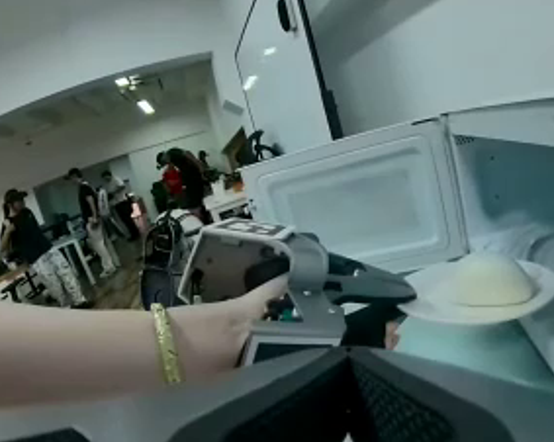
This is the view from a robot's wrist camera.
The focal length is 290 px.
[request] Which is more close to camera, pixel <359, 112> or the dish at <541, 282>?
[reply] dish at <541, 282>
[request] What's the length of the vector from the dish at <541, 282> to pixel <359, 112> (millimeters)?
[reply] 1141
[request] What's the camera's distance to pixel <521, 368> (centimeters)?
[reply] 22.0
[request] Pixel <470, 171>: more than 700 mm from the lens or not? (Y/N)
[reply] N
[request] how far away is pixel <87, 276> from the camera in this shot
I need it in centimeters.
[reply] 420.7
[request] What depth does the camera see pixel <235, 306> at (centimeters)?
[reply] 20.2
